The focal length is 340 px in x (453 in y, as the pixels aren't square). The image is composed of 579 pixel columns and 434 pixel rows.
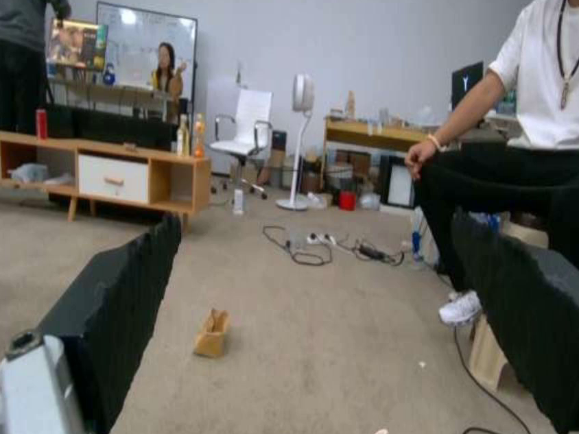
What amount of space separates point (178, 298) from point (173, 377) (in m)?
0.45

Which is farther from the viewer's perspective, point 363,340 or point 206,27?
point 206,27

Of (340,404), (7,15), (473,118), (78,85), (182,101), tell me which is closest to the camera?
(340,404)

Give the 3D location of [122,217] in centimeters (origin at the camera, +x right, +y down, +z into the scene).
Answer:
(-114.8, -0.1, 230.0)

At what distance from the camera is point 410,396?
1025 millimetres

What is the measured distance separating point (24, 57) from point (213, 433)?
2.71m

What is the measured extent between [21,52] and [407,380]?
3000mm

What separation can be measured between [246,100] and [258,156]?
0.71 m

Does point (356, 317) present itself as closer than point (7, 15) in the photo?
Yes

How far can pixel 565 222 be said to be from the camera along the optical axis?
2.844ft

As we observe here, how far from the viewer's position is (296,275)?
179.9 cm

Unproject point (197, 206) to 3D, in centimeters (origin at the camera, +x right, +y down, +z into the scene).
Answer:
(-56.2, -5.2, 205.4)

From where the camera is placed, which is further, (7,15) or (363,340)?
(7,15)

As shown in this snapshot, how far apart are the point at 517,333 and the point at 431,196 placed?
127.3 centimetres

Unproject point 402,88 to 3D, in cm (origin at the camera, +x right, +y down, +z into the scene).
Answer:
(155.3, -132.6, 455.5)

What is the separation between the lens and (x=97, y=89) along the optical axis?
3.13m

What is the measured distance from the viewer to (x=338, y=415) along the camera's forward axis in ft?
3.00

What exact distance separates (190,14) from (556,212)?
15.799 ft

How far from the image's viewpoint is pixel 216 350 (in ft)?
3.49

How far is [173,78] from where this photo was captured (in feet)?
12.19

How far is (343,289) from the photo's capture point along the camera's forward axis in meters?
1.72

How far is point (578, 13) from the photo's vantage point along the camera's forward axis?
41.25 inches

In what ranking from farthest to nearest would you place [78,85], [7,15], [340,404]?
[78,85] → [7,15] → [340,404]
